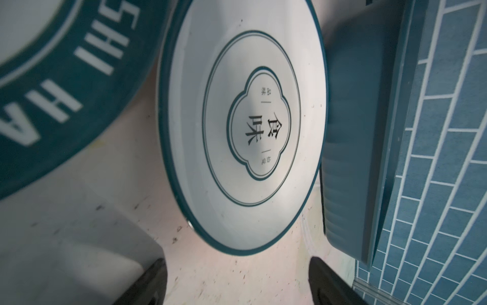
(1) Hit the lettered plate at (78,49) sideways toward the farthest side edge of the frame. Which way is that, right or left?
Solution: Right
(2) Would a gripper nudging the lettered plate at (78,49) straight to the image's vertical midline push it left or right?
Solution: Right
